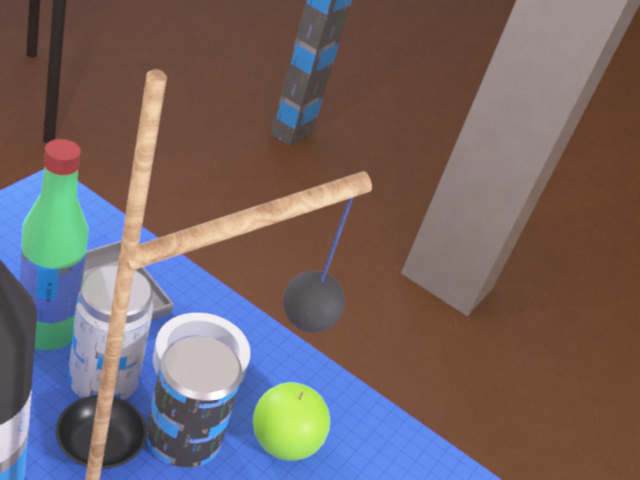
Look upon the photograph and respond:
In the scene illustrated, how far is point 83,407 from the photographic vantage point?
875 mm

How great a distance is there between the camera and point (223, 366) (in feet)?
2.72

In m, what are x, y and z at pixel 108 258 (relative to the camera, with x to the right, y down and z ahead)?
(-0.240, 0.021, 1.048)

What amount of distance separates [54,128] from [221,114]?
47.8 cm

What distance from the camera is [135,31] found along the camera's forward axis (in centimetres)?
270.7

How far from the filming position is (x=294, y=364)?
3.289 ft

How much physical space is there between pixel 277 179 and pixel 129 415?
4.912 feet

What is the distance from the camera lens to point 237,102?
256.0cm

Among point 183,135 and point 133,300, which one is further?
point 183,135

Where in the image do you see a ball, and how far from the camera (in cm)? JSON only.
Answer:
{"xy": [313, 301], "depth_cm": 64.1}

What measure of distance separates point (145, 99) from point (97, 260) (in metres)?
0.60

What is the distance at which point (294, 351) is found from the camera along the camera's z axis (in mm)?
1017

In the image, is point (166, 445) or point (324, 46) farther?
point (324, 46)

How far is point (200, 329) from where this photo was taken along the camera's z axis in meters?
0.99

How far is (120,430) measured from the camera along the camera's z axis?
87.8 cm

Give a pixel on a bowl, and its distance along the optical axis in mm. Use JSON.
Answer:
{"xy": [120, 432], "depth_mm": 877}

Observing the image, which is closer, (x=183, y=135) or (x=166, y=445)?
(x=166, y=445)

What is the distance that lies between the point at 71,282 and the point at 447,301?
1.37 m

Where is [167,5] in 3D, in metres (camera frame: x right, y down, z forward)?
(-0.474, -0.728, 2.870)
